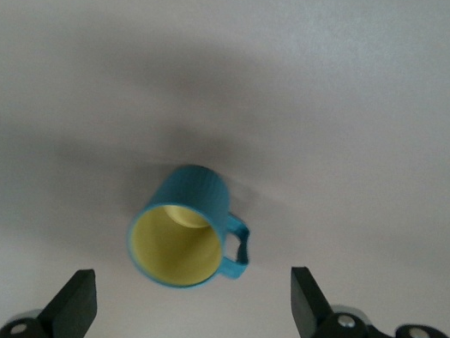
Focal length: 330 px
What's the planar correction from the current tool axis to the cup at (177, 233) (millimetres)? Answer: left by 28, then down by 48
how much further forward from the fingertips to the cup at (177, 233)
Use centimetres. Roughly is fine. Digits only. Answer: 19
